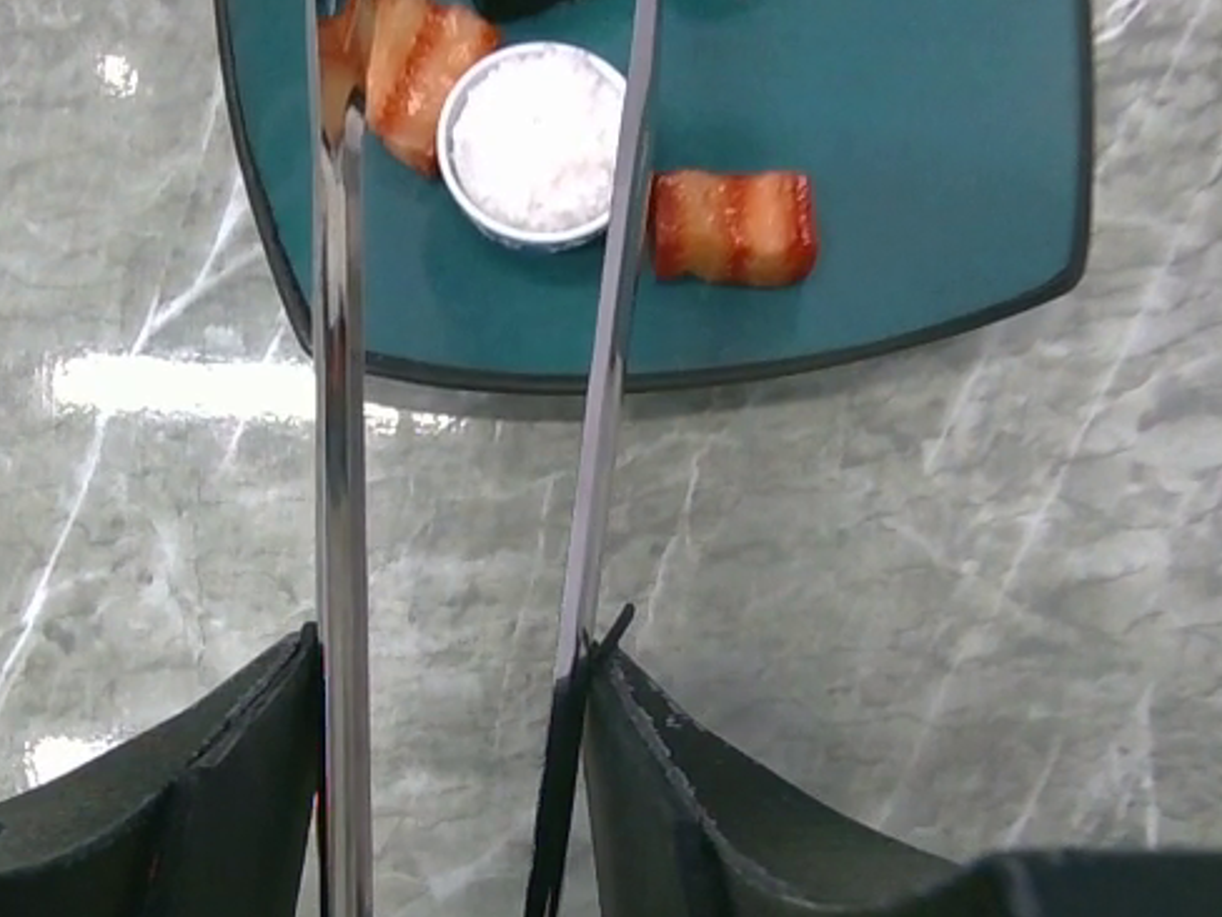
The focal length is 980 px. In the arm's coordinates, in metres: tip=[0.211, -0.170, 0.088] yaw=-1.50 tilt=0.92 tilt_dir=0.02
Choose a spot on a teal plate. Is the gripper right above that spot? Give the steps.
Teal plate: at (910, 71)
Spot straight below the gripper: (449, 631)
Offset right in the picture ≈ 0.100 m
Offset up in the picture ≈ 0.125 m
Picture right, in the arm's axes = (cos(yaw), sin(yaw)) = (cos(-1.50), sin(-1.50)) = (0.071, -0.997)
Picture up, in the arm's axes = (-sin(yaw), cos(yaw)) = (0.997, 0.071)
Move = offset right * picture right + offset up * picture up = 0.100 * (0.071, -0.997) + 0.125 * (0.997, 0.071) = (0.132, -0.091) m
New position = tip + move = (0.211, -0.170) + (0.132, -0.091) = (0.343, -0.261) m
Distance to move = sqrt(0.132^2 + (-0.091)^2) = 0.160 m
Lined up (within 0.02 m)? 0.160 >= 0.02, so no
